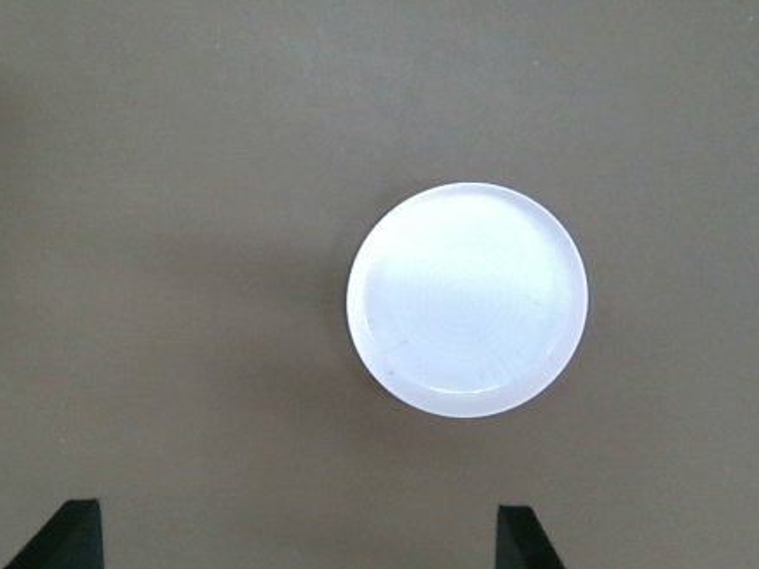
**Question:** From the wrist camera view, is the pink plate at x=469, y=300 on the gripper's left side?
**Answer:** Nope

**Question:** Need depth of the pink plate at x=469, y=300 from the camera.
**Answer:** 528 mm

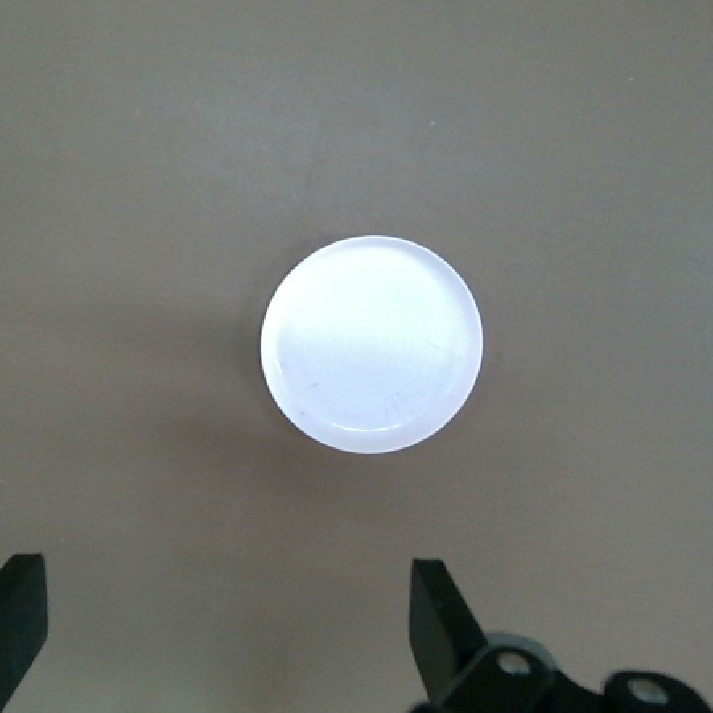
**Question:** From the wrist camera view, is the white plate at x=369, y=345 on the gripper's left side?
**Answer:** Nope

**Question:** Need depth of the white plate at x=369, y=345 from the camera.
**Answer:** 529 mm

